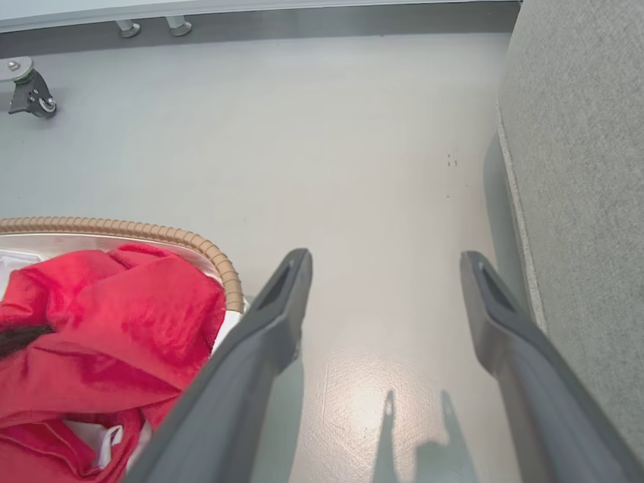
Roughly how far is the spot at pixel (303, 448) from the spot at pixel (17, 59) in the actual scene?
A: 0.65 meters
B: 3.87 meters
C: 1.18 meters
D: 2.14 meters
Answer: A
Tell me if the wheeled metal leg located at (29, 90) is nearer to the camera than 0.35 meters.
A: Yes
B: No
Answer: B
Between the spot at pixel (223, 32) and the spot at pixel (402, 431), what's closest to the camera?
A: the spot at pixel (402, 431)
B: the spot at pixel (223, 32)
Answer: A
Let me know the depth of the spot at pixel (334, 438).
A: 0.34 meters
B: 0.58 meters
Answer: A
